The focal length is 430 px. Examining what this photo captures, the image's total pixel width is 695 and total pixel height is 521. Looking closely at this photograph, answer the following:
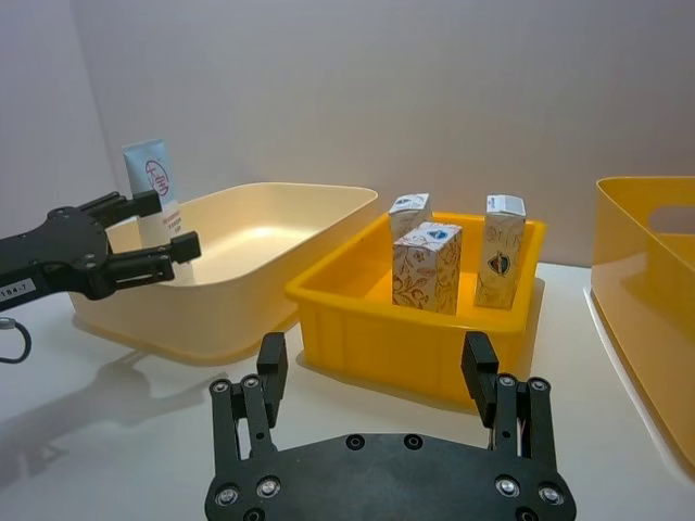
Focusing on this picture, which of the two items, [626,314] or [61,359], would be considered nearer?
[626,314]

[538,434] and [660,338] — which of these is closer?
[538,434]

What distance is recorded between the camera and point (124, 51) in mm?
725

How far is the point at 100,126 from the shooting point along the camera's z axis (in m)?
0.802

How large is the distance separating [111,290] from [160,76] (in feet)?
1.889

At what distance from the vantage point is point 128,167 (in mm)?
405

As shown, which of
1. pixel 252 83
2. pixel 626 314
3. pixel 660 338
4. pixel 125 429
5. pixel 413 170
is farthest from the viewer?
pixel 252 83

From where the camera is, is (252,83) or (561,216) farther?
(252,83)

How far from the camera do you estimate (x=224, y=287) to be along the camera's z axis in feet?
1.111

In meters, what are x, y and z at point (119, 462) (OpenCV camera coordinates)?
(-0.152, 0.134, 0.280)

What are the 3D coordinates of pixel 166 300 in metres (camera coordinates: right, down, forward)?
(-0.147, 0.032, 0.344)

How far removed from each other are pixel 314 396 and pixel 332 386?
1.7 cm

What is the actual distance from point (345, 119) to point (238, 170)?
0.734ft

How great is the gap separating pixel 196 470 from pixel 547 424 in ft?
0.742

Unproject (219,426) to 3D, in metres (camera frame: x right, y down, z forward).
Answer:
(-0.041, 0.052, 0.133)

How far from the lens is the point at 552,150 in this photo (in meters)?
0.483

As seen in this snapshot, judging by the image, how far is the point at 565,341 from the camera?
0.375m

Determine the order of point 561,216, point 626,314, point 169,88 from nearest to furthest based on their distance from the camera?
point 626,314
point 561,216
point 169,88

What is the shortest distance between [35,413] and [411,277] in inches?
12.14

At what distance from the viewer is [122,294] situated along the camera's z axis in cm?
37.2

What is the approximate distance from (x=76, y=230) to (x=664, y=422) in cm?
41.2

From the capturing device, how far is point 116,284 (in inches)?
10.65

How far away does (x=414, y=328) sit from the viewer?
0.930 feet
